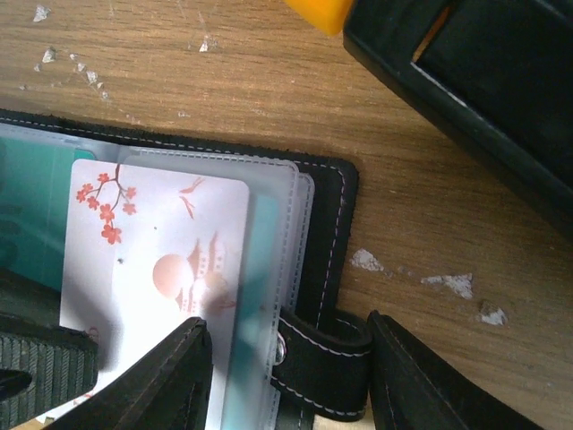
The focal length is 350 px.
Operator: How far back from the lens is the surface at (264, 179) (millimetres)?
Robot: 91 millimetres.
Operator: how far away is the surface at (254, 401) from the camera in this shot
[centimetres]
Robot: 9.3 centimetres.
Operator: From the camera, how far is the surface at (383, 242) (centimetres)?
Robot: 9.7 centimetres.
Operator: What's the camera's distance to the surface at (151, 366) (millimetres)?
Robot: 66 millimetres.
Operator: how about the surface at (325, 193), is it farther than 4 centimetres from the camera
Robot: Yes.
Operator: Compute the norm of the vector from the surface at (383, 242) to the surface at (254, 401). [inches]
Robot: 2.2 inches.
